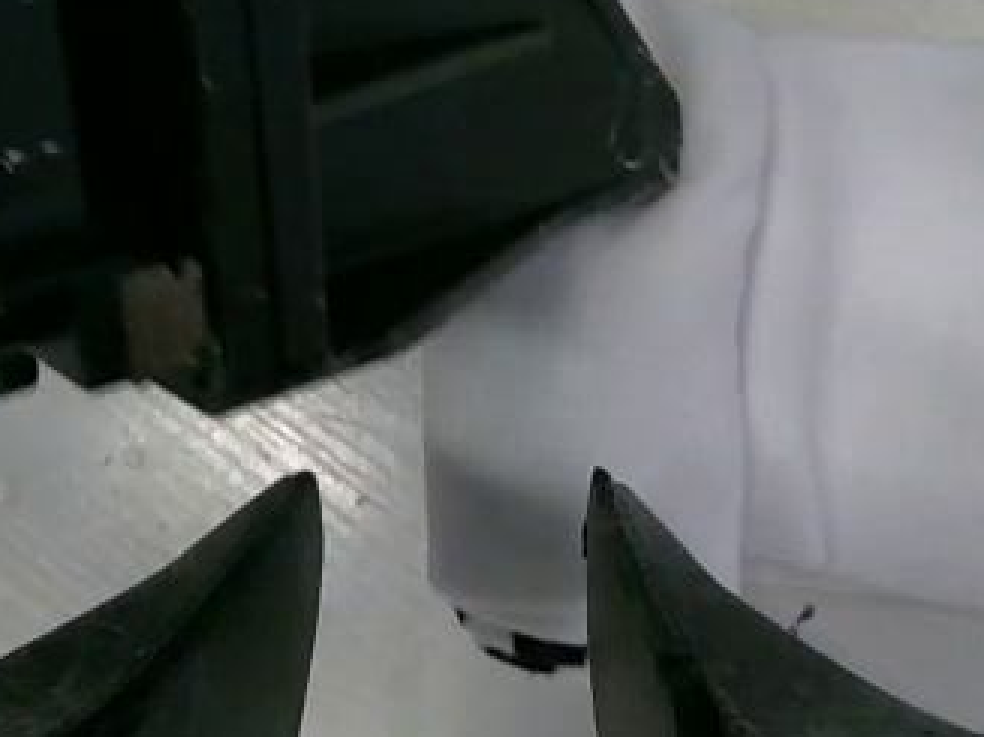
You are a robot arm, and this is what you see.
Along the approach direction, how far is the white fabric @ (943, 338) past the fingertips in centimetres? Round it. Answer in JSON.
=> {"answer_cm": 4}
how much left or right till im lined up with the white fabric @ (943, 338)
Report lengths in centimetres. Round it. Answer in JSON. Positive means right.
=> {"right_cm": 7}
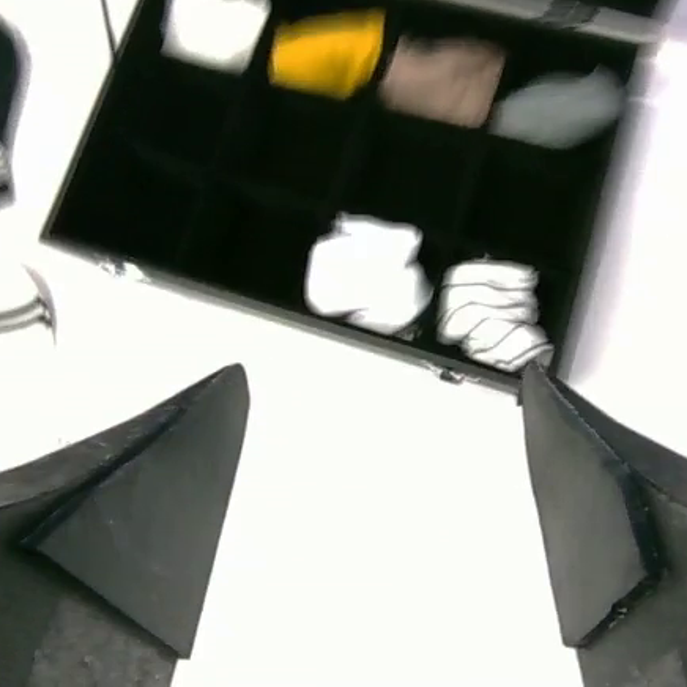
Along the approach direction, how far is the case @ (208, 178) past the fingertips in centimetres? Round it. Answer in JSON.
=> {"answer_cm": 27}
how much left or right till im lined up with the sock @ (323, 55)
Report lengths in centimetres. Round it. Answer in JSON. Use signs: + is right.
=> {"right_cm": -6}
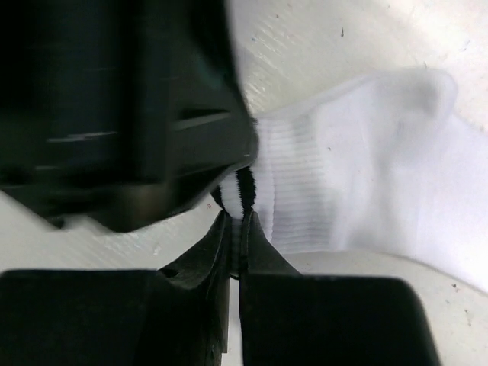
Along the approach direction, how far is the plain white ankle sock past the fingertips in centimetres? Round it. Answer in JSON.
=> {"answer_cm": 3}
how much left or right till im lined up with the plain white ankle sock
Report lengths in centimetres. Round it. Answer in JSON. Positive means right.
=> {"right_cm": 7}
